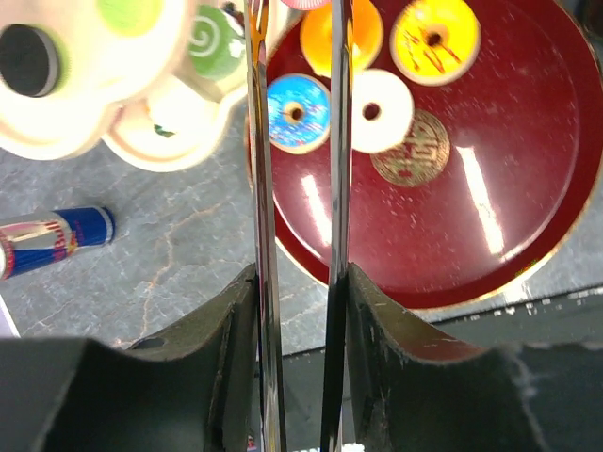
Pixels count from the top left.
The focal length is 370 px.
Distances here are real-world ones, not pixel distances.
**Question:** For the log: distance between the spot at pixel <506, 77> and the spot at pixel <563, 40>?
**Answer:** About 4.5 centimeters.

**Question:** Based on this photo, what's the distance between the spot at pixel <62, 217> and the spot at pixel <317, 271>?
**Answer:** About 26.0 centimeters.

**Question:** Say the depth of the spot at pixel <62, 217>.
**Answer:** About 36.4 centimeters.

**Question:** Depth-wise, the spot at pixel <580, 156> or the spot at pixel <71, 214>: which comes first?
**Answer:** The spot at pixel <580, 156>.

**Question:** Work out how far the spot at pixel <506, 77> is from the camera's viewpoint.
**Answer:** About 31.2 centimeters.

**Question:** How far back from the lens is the spot at pixel <317, 271>?
**Answer:** About 36.6 centimeters.

**Question:** What's the range from the camera to the spot at pixel <563, 40>?
**Answer:** About 28.9 centimeters.

